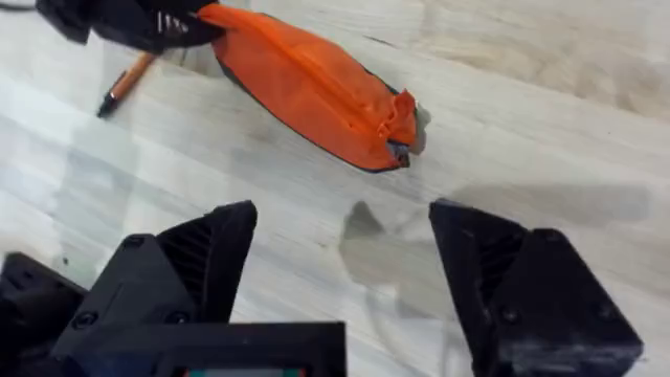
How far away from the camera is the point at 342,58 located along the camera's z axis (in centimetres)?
31.3

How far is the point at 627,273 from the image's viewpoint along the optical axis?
316 mm

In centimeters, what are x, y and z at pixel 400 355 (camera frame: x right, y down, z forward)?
(5.7, 16.3, 36.2)

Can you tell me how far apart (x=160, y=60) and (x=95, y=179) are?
16.5 centimetres

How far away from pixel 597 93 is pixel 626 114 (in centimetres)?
2.9

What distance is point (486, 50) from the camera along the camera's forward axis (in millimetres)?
354

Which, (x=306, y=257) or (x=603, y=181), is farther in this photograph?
(x=306, y=257)

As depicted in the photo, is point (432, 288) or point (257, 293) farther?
point (257, 293)

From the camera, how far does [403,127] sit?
0.996ft

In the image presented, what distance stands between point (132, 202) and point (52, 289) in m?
0.136

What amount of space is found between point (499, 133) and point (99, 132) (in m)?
0.452

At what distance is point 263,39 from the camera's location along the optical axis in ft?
1.016

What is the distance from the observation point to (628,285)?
0.316 metres

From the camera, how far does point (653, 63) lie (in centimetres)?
31.9

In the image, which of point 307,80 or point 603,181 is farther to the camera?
point 603,181

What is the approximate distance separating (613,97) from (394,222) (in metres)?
0.216

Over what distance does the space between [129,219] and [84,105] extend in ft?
0.514

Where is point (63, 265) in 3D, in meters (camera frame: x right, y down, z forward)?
(-0.341, 0.102, 0.472)

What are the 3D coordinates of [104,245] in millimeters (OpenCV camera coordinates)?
(-281, 75, 457)

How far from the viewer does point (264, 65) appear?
333 millimetres

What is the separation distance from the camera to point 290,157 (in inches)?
15.72

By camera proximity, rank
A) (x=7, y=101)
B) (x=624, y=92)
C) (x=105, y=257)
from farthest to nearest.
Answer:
(x=7, y=101) → (x=105, y=257) → (x=624, y=92)

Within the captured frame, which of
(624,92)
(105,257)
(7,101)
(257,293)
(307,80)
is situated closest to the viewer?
(307,80)
